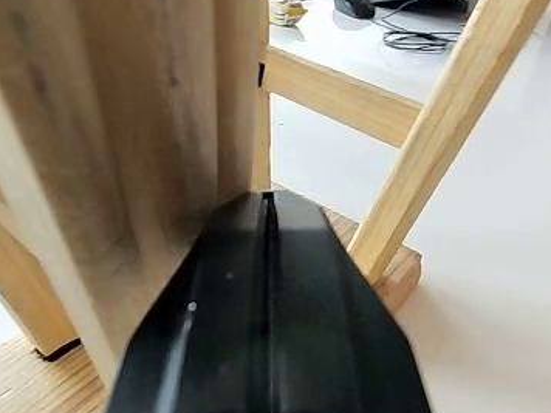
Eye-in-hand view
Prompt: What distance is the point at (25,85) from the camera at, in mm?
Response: 70

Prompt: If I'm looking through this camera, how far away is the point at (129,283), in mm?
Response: 91

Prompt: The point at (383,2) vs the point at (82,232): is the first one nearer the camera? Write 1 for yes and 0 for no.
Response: 0

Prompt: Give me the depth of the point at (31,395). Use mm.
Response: 221

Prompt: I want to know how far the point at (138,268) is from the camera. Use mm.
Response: 90

